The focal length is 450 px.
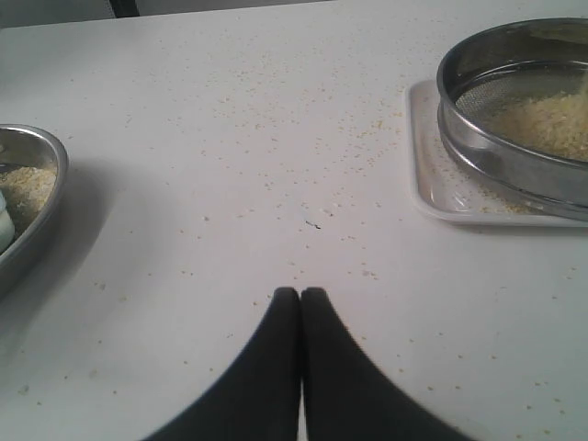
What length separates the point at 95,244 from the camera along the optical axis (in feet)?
1.108

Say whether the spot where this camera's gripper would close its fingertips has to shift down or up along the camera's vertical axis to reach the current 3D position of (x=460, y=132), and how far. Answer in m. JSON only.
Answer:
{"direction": "up", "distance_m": 0.080}

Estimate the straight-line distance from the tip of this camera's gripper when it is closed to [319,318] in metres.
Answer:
0.024

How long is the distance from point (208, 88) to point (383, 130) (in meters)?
0.209

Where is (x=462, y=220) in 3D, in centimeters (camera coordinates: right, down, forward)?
(11.6, 1.4, 30.9)

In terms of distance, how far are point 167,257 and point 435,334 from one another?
18.3 cm

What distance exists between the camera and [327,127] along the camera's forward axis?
1.387 feet

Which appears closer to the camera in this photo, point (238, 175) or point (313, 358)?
point (313, 358)

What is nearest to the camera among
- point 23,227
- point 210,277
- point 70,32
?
point 210,277

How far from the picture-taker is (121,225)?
1.149 feet

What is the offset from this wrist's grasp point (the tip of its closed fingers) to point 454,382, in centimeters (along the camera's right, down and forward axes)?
(8.1, 6.2, 11.4)

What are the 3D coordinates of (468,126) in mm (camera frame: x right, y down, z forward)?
(119, -50, 309)

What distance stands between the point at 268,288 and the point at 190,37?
1.469 ft

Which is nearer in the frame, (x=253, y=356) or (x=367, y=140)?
(x=253, y=356)

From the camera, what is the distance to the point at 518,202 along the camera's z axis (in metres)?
0.312

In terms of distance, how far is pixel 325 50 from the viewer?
1.779 ft

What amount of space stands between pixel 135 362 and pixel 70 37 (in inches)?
22.99

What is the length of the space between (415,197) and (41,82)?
487mm

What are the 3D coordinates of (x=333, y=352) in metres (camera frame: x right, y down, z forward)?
(0.007, 0.028, 0.084)

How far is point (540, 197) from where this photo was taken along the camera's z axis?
29.3 cm

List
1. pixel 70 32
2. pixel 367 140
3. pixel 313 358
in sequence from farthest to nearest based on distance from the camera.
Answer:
1. pixel 70 32
2. pixel 367 140
3. pixel 313 358

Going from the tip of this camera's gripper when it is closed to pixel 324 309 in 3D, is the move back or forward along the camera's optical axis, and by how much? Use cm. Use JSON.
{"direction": "back", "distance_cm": 1.9}

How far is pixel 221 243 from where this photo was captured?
325 millimetres

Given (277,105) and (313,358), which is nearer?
(313,358)

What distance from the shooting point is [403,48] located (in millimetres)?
521

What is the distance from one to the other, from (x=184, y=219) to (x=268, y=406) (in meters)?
0.293

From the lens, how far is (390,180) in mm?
356
